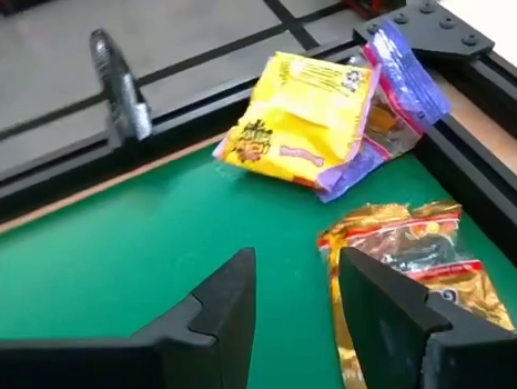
1. Taking the yellow candy packet near [293, 139] as reference, does the gold packet near [407, 237] lie to the right or left of it in the picture?
right
2. The yellow candy packet near [293, 139] stays where it is. Does the gold packet near [407, 237] need to move up or down in the image to get there?
up
3. Is 2in forward too far, in the sense that the gripper's fingertips would go past the yellow candy packet near [293, 139]? Answer yes or no.
No
